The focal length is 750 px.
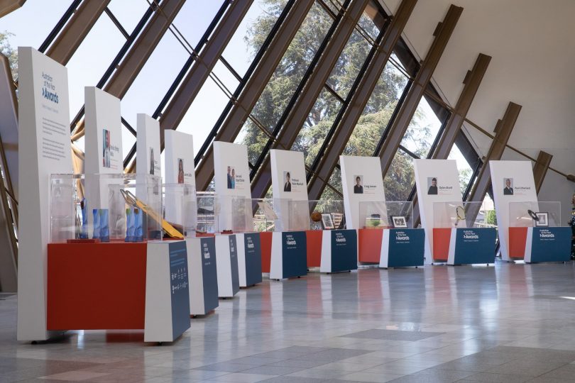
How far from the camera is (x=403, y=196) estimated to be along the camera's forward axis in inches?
836

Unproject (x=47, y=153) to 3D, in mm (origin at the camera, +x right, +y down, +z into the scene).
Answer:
(-2239, -354, 6965)

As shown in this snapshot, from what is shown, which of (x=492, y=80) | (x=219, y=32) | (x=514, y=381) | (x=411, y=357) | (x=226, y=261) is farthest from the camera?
(x=492, y=80)

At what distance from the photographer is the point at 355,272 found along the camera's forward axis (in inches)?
632

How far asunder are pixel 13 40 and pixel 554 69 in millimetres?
18152

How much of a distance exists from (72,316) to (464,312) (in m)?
4.42

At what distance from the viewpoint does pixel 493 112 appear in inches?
934

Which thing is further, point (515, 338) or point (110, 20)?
point (110, 20)

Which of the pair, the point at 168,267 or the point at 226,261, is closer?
the point at 168,267

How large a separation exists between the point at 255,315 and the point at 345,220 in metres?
9.15

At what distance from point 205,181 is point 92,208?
7.48 meters

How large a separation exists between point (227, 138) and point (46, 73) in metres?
7.96

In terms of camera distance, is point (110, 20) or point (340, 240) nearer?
point (110, 20)

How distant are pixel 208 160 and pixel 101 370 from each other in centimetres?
924

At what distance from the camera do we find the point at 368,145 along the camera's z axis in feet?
65.2

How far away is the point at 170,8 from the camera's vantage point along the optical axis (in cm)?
1334

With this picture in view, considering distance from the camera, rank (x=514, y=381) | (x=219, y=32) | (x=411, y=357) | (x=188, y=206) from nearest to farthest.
(x=514, y=381) → (x=411, y=357) → (x=188, y=206) → (x=219, y=32)

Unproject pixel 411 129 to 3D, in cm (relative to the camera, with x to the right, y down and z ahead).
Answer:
(355, -178, 2141)

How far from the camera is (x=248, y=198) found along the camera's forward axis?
12.8m

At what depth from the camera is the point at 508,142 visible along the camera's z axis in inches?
957

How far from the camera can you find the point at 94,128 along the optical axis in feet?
25.8

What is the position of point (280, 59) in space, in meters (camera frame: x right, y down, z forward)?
(-0.16, -2.86, 16.17)

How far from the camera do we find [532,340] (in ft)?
21.4
